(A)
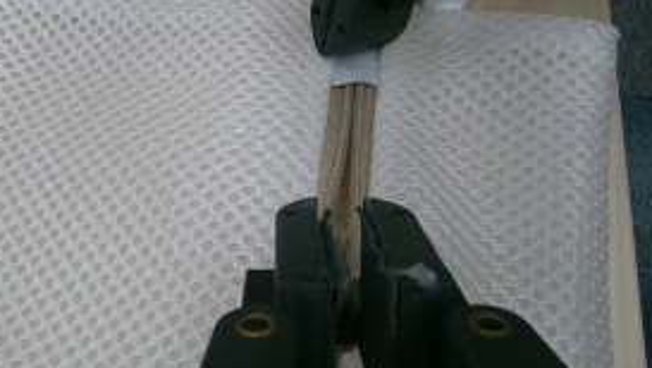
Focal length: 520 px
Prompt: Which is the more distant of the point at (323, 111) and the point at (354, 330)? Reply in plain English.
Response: Farther: the point at (323, 111)

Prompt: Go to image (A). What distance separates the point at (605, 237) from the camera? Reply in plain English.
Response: It's about 0.13m away.

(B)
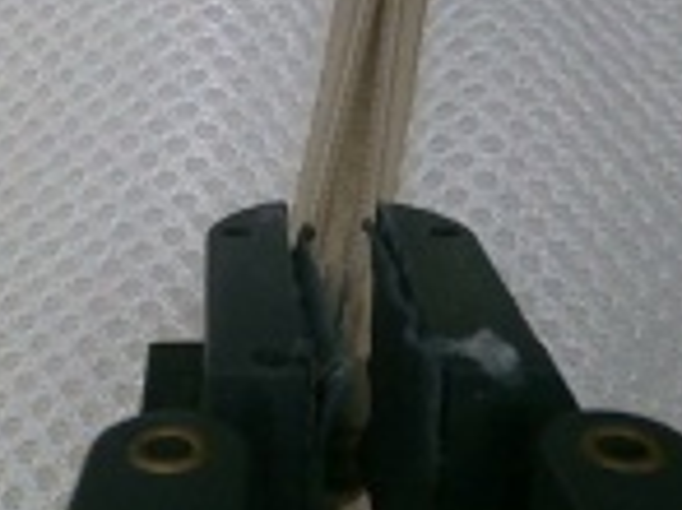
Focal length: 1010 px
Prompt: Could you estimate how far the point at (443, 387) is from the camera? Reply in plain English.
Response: 0.08m from the camera.

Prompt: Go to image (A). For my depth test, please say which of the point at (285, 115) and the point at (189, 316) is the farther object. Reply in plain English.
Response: I'd go with the point at (285, 115).

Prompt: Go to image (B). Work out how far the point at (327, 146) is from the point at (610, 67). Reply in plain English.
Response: approx 0.04m

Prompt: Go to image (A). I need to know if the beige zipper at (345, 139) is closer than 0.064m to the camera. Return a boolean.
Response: false

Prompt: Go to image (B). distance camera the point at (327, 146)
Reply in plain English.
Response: Looks like 0.14m.

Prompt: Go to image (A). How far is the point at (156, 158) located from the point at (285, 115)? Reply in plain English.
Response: Close to 0.04m.

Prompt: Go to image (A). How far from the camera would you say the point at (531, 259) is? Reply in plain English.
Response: Close to 0.13m.

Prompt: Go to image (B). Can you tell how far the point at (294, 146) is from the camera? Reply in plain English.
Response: The point at (294, 146) sits about 0.14m away.

